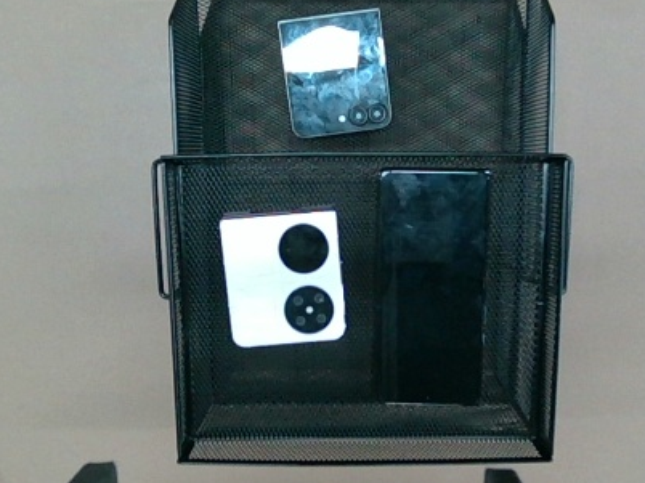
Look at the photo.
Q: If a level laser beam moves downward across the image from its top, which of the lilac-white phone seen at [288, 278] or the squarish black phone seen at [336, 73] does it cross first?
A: the squarish black phone
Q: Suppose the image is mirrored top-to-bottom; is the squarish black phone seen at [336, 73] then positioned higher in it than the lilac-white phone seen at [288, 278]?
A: no
